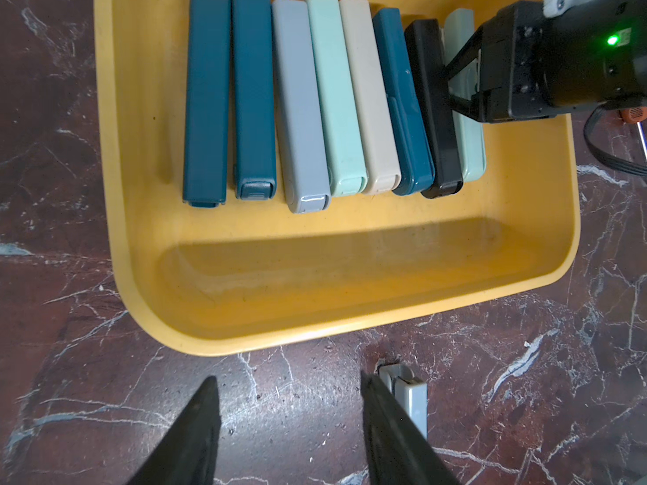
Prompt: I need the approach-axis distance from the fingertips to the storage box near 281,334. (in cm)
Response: 6

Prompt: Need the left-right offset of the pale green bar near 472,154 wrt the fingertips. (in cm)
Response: 16 right

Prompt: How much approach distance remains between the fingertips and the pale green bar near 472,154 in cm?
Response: 19

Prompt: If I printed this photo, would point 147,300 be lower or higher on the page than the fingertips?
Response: higher

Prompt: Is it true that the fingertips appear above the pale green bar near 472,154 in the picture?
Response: no

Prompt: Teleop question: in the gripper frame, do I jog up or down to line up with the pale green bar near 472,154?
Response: up

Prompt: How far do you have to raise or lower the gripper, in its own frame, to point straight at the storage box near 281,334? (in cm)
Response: 4 down

